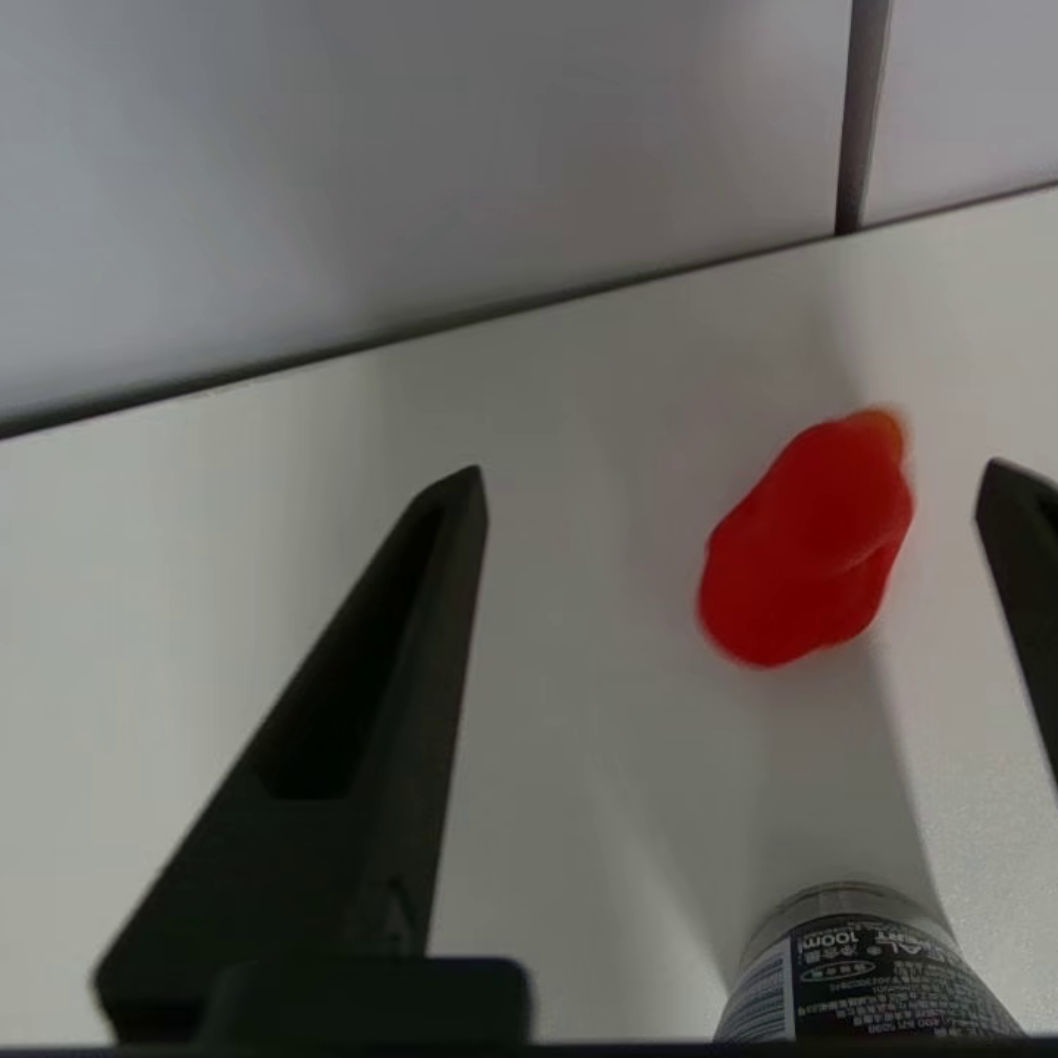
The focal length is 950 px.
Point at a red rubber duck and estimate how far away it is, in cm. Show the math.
Location: (804, 545)
Edges: (756, 487), (882, 595)
Apparent size = sqrt((882 - 756)^2 + (595 - 487)^2) = 166 px
True size ≈ 3.5 cm
Depth = focal length * true size / apparent size = 950 * 3.5 / 166 = 20.0 cm
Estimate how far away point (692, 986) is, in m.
0.208
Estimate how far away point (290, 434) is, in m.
0.237
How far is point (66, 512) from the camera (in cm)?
24.4
